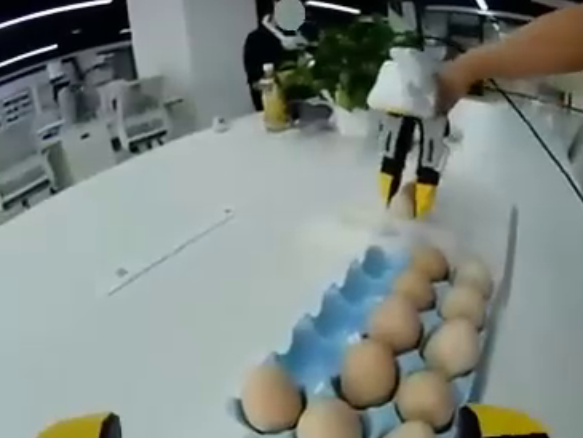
Between the spot at pixel (150, 79) and the spot at pixel (74, 240), the one that lies farther from the camera is the spot at pixel (150, 79).
Taking depth into account, the spot at pixel (233, 222) and the spot at pixel (473, 341) are 15 in apart.
Relative to the camera, the spot at pixel (473, 341) sits at a depth of 8 in.
